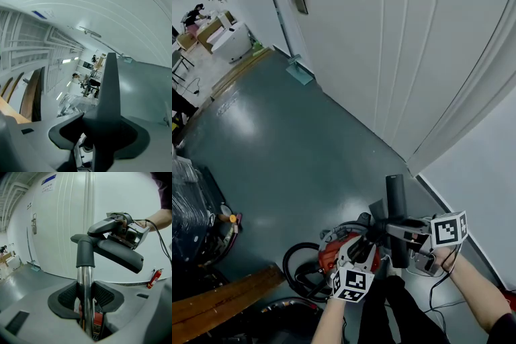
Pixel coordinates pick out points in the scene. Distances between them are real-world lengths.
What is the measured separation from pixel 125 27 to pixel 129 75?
938 millimetres

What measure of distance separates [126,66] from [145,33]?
1118mm

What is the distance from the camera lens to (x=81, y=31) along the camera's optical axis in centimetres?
96.5

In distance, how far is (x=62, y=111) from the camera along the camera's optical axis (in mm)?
1052

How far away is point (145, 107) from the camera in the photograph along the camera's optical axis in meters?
0.487

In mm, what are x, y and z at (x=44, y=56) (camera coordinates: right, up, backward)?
(-1616, 1070, -2108)

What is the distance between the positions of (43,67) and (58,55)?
3.956 ft

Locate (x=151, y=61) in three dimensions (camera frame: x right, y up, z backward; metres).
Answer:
(0.799, 0.301, -0.466)

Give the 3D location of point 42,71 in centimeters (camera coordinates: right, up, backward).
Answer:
(-173.3, 52.6, -228.2)

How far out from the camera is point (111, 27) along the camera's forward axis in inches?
15.33

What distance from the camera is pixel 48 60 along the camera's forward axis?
7.293 ft

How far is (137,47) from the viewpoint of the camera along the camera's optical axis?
1.404 ft

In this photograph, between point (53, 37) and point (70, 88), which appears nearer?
point (53, 37)

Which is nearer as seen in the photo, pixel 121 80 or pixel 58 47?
pixel 121 80

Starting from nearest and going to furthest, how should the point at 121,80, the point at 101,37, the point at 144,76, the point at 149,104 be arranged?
the point at 149,104, the point at 144,76, the point at 101,37, the point at 121,80

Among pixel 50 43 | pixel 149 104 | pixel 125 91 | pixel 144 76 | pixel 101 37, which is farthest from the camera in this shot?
pixel 50 43

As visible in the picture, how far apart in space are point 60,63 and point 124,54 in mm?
3268

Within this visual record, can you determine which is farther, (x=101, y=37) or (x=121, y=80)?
(x=121, y=80)

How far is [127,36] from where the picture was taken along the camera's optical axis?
0.379 metres

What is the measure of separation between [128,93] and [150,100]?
0.424 meters

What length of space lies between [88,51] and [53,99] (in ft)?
15.806

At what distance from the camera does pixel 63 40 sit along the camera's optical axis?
2362 millimetres

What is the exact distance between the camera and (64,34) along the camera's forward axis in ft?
7.059
